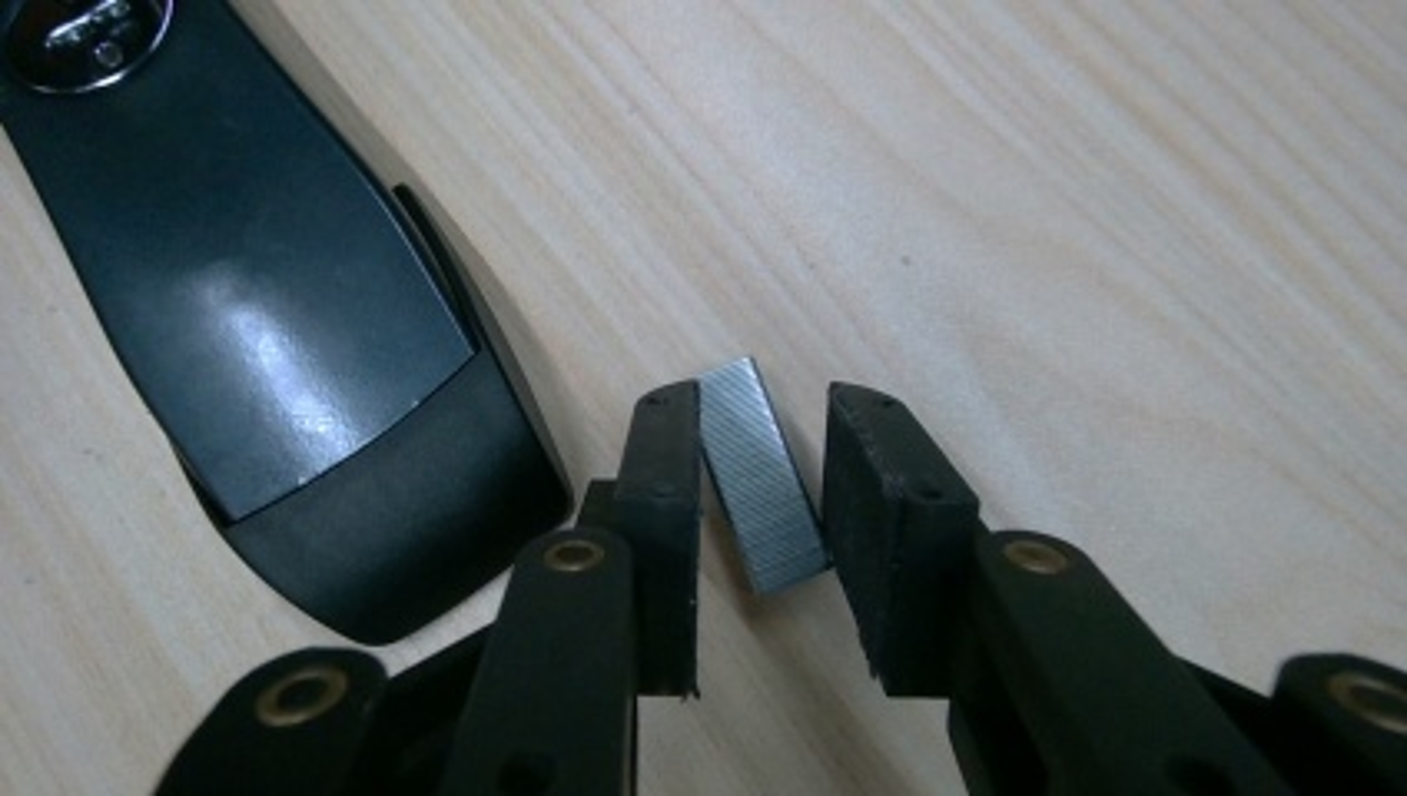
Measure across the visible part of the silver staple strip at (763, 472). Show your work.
Real size ~ 1.1 cm
Opposite edges: (717, 490), (791, 463)
Size in the image = sqrt((791 - 717)**2 + (490 - 463)**2) = 79 px
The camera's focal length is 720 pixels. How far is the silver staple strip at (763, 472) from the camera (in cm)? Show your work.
Depth = focal length * real size / size in the image = 720 * 1.1 / 79 = 10.0 cm
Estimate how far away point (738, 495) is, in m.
0.095
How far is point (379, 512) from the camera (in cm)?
10.4
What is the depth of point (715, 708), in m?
0.111
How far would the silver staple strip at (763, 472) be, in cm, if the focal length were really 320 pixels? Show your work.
Depth = focal length * real size / size in the image = 320 * 1.1 / 79 = 4.5 cm
